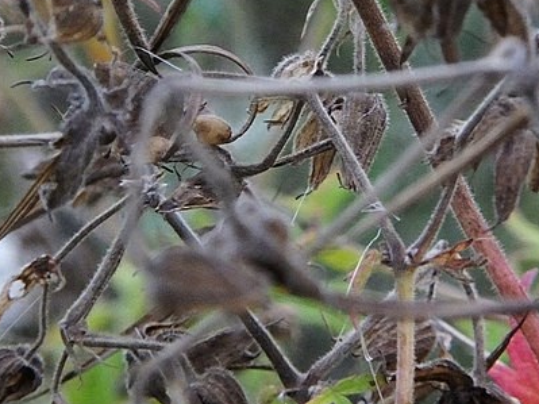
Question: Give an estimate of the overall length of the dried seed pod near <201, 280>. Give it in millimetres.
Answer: 11 mm

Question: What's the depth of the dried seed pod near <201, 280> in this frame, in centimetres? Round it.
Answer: 17 cm

